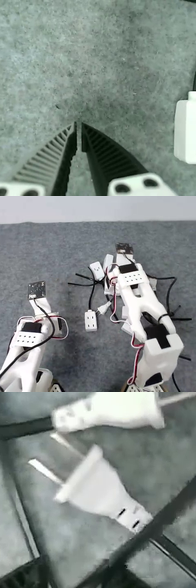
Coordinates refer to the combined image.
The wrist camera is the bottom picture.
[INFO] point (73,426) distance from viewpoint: 14.2 cm.
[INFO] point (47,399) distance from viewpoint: 14.5 cm.
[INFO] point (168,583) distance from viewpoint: 15.6 cm.
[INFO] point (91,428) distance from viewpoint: 14.7 cm.
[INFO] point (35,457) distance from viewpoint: 14.9 cm.
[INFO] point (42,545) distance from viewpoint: 15.5 cm.
